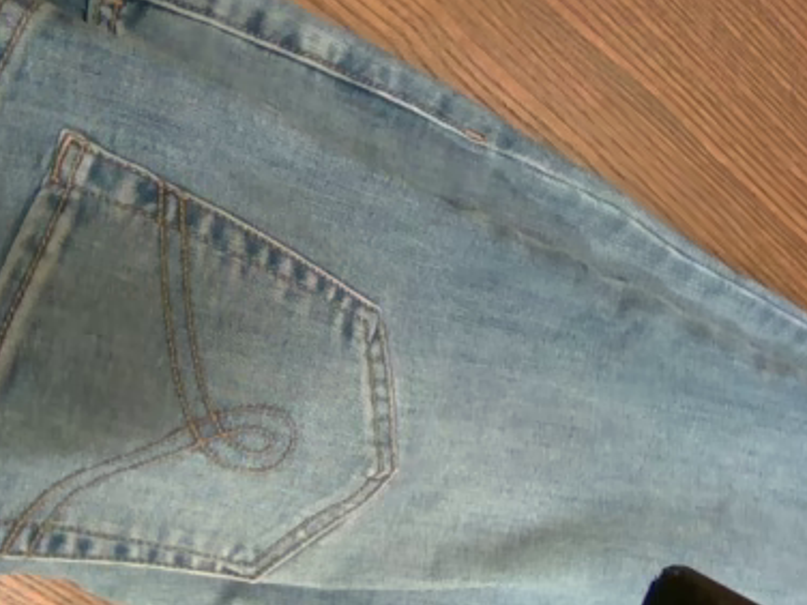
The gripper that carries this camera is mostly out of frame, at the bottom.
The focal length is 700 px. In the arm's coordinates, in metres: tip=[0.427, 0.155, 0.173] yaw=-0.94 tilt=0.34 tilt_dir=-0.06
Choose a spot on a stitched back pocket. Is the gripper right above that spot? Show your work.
Stitched back pocket: pixel (166, 387)
Where the gripper would land: (215, 343)
Gap right in the image: about -0.019 m
Gap up in the image: about -0.016 m
Image right, in the arm's axes = (cos(yaw), sin(yaw)) = (cos(-0.94), sin(-0.94)) = (0.590, -0.808)
Image up, in the arm's axes = (-sin(yaw), cos(yaw)) = (0.808, 0.590)
Move = gap right * image right + gap up * image up = -0.019 * (0.590, -0.808) + (-0.016) * (0.808, 0.590) = (-0.024, 0.006) m
Target = tip + move = (0.427, 0.155) + (-0.024, 0.006) = (0.403, 0.161) m
Distance to move = sqrt((-0.024)^2 + 0.006^2) = 0.025 m
Lined up (within 0.02 m)? 0.025 >= 0.02, so no
